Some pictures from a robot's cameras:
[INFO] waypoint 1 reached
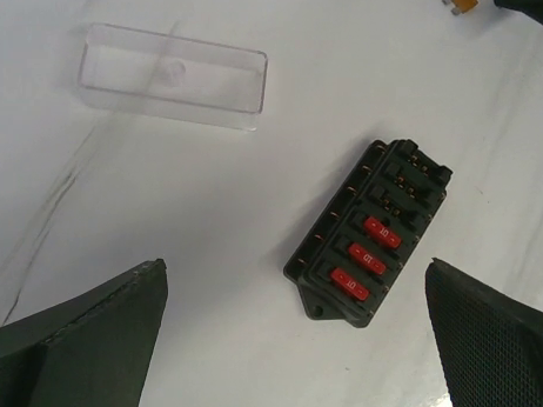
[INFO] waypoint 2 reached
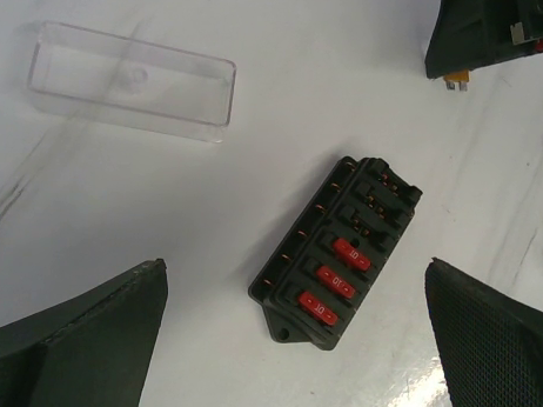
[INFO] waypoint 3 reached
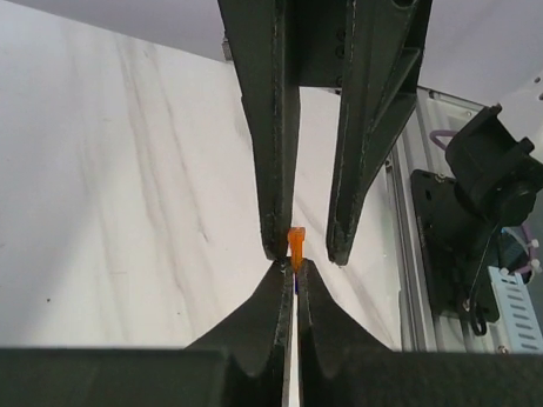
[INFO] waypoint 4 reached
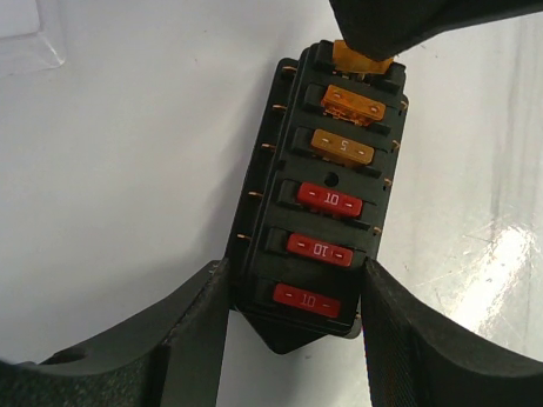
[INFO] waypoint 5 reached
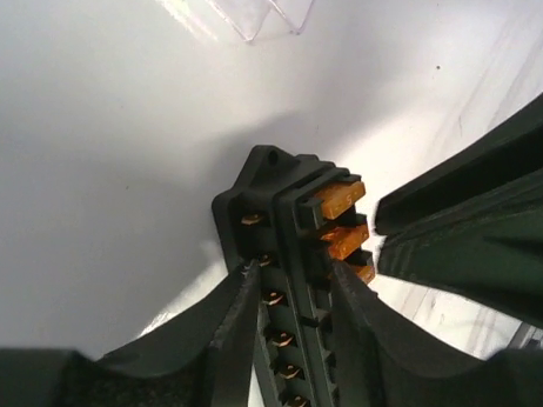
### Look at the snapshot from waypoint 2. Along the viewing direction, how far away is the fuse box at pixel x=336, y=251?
21.5 cm

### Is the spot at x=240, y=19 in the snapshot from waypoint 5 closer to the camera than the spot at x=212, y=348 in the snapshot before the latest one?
No

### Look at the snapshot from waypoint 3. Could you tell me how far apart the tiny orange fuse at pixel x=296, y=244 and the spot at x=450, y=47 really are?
62.0 cm

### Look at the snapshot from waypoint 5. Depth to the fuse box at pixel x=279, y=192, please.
15.1 cm

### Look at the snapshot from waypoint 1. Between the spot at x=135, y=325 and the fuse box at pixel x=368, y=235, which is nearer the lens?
The spot at x=135, y=325

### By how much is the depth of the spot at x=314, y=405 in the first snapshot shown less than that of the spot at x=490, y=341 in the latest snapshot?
18.3 cm

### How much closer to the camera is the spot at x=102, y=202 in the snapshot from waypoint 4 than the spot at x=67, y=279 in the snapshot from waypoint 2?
5.8 cm

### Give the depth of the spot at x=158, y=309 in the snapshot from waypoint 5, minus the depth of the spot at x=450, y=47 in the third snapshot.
-50.8 cm

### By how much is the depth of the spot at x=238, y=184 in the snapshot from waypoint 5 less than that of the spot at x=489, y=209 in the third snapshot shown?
25.0 cm

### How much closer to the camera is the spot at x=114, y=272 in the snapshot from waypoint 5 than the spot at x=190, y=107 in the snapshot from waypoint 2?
11.4 cm

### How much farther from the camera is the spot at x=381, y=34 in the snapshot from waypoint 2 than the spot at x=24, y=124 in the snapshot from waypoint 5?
17.6 cm

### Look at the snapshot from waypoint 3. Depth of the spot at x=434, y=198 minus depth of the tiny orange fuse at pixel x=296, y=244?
37.6 cm

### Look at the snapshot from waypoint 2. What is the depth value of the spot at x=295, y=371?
23.1 cm

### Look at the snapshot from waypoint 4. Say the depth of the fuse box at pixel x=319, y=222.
14.1 cm

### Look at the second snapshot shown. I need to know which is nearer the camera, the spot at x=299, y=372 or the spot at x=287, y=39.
The spot at x=299, y=372

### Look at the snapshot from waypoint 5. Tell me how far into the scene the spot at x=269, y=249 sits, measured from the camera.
15.6 cm

